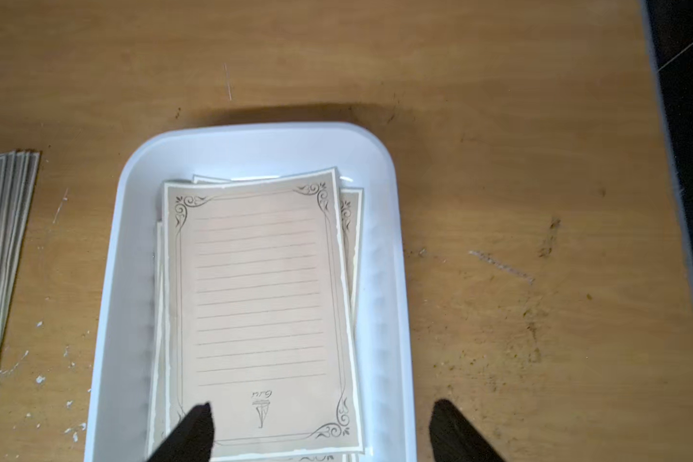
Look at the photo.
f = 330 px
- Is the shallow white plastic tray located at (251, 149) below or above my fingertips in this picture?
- above
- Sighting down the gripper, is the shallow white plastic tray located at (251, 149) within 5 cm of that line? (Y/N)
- N
